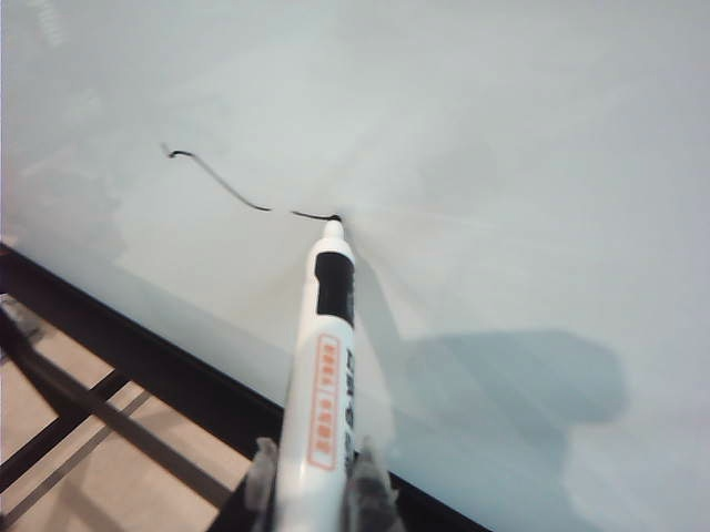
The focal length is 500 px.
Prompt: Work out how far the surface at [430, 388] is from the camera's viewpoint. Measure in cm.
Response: 22.0 centimeters

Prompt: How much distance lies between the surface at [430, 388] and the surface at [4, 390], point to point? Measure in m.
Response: 1.671 meters

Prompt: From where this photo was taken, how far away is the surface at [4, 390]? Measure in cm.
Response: 146.8 centimeters

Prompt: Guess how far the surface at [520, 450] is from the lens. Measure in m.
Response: 0.206 meters

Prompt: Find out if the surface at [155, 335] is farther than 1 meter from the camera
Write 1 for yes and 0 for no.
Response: 0

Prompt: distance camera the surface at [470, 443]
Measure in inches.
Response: 8.9 inches

